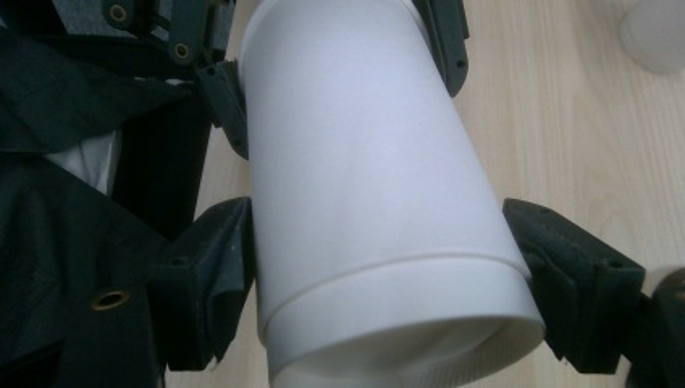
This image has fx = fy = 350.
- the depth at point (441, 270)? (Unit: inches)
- ~2.4 inches
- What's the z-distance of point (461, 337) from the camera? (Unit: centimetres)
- ~6.8 centimetres
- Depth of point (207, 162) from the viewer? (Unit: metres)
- ~0.190 metres
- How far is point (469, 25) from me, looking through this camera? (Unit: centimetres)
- ~24.8 centimetres
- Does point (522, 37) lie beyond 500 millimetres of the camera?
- No
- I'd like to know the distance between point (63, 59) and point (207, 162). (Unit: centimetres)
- ~21.7 centimetres
